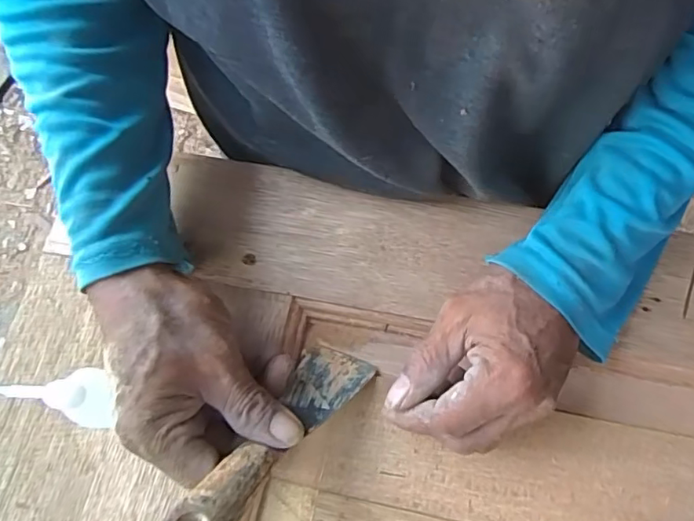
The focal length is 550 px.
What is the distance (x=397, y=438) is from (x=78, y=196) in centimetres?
23.3

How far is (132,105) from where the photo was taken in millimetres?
340

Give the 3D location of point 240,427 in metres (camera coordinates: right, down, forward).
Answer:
(-0.056, 0.089, 0.307)

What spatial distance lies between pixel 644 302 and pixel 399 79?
0.218 metres

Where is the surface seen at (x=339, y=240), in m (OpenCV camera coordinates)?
(-0.004, -0.015, 0.392)

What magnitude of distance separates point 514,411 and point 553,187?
0.157 metres

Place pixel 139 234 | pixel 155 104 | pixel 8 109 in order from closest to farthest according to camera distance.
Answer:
pixel 139 234, pixel 155 104, pixel 8 109

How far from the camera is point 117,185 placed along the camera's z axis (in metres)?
0.322

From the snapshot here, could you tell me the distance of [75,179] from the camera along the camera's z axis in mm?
317

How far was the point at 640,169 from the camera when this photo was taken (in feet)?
0.951

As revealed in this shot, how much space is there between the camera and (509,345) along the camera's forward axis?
0.938 feet

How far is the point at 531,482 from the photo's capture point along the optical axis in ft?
1.083

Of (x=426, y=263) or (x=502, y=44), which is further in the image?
(x=426, y=263)

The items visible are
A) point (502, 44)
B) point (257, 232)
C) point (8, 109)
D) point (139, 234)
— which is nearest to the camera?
point (502, 44)

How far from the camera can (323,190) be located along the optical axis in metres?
0.406

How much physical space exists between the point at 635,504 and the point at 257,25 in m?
0.335

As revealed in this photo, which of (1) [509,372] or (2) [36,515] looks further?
(2) [36,515]

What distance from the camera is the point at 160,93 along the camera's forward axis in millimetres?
374

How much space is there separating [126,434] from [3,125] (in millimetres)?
1615

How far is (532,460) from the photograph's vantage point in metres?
0.335

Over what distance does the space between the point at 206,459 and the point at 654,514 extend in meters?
0.262

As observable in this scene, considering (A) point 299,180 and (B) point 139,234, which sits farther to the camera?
(A) point 299,180

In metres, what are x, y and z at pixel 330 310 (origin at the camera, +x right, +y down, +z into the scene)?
(-0.010, 0.034, 0.388)
